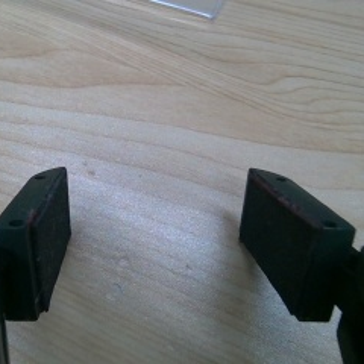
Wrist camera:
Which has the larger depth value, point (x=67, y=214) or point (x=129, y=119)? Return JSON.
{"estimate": "point (x=129, y=119)"}
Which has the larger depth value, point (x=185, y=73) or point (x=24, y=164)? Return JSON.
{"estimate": "point (x=185, y=73)"}
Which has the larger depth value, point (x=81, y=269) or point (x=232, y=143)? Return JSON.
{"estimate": "point (x=232, y=143)"}
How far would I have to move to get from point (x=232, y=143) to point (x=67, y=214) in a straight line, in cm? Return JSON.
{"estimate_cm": 7.1}
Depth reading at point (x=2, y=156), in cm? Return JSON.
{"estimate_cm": 11.7}
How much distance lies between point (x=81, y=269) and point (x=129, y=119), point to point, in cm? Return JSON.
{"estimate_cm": 6.4}
